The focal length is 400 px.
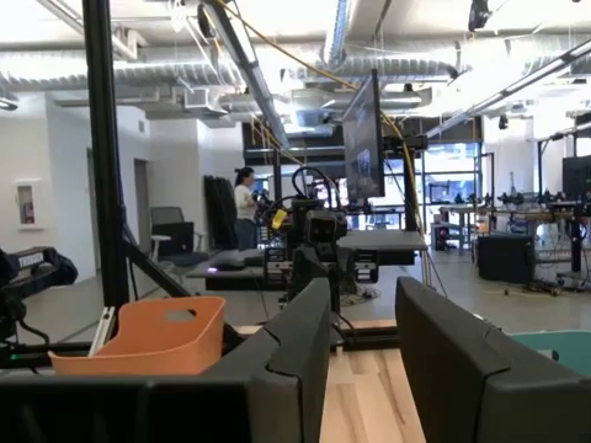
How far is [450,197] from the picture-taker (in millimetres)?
5675

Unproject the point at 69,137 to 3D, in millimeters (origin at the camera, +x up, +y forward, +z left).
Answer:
(1132, 5635, 3014)

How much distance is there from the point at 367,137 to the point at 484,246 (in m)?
4.140

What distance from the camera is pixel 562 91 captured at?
509.8 centimetres

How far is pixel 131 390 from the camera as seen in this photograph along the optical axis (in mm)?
37

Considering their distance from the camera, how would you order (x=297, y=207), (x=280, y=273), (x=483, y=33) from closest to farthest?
(x=280, y=273) → (x=297, y=207) → (x=483, y=33)

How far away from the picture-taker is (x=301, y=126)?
572.7cm

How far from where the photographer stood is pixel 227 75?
494.4 centimetres

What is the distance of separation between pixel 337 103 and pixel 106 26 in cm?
521.4

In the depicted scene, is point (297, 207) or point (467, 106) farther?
point (467, 106)

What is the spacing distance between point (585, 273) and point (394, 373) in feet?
15.642

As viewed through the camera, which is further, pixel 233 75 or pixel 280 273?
pixel 233 75

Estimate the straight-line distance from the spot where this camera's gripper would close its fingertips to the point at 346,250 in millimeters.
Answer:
517

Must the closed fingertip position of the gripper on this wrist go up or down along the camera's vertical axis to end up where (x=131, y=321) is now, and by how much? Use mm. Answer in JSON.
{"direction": "down", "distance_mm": 156}

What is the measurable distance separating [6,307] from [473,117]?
5798mm

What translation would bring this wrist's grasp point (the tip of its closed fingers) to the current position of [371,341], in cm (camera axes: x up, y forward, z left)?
(-21.5, 66.1, -12.8)

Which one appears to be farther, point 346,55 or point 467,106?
point 467,106

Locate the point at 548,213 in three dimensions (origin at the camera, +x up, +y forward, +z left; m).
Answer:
(0.096, 4.488, -3.004)

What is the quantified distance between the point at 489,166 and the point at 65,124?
5808 millimetres

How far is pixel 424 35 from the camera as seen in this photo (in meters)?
4.605

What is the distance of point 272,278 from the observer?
2.048 ft

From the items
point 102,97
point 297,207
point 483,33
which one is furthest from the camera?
point 483,33

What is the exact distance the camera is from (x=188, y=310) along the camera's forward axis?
2.491 feet

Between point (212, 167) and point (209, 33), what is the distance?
6.846 ft

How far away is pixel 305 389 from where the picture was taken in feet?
0.204

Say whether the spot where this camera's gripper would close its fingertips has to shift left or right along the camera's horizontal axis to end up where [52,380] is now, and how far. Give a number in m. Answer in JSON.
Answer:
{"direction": "left", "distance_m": 0.042}

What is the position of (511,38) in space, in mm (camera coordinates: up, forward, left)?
(2143, 4462, -2529)
